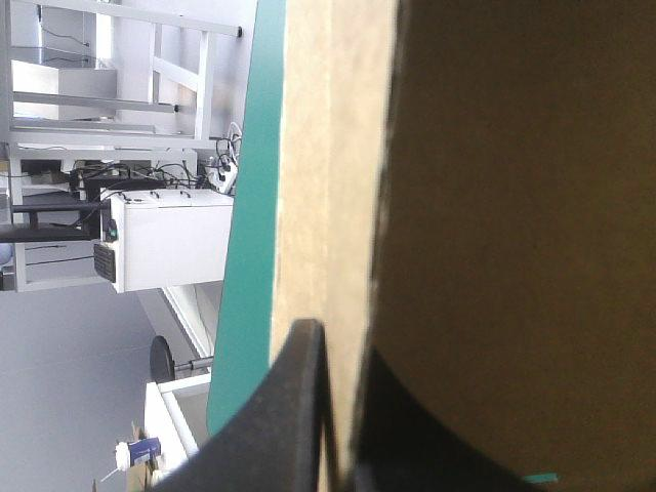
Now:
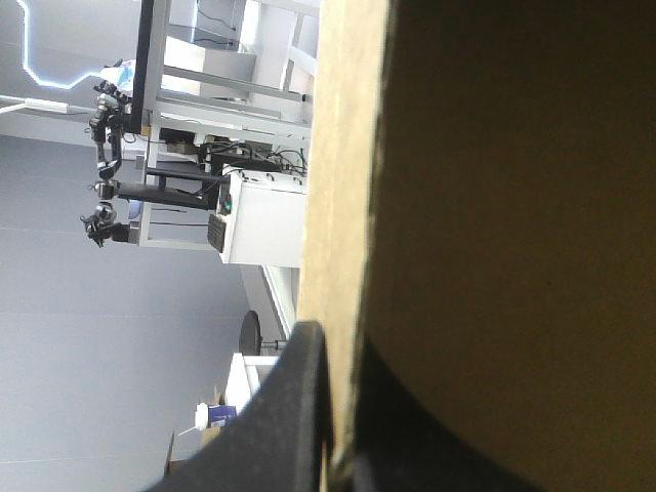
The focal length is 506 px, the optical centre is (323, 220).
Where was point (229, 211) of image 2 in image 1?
[115, 237]
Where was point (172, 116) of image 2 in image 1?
[32, 145]
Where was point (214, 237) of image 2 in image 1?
[103, 267]
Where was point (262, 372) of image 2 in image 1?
[181, 396]
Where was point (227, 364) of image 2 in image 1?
[140, 395]
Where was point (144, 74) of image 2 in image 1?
out of view
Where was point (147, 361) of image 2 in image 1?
[49, 414]
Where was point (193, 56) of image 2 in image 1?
[45, 78]
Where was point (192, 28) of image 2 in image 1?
[38, 48]
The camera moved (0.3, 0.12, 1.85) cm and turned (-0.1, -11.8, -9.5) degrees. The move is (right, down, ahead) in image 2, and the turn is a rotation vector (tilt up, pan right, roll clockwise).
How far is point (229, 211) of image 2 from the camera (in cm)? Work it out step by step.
Same point in image 1: (115, 237)
Lens distortion: small
With the camera's turn undone = (115, 237) rotated by (0.1, 11.8, 9.5) degrees = (228, 211)
Shift in x = 228 - 229 = -1 px, too small to triangulate
Depth by eye ≈ 254.0 cm
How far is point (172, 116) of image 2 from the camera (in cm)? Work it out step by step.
Same point in image 1: (32, 145)
Lens distortion: small
With the camera's turn undone = (32, 145) rotated by (0.1, 11.8, 9.5) degrees = (172, 116)
Shift in x = 172 - 172 = 0 px, too small to triangulate
Depth by eye ≈ 282.9 cm
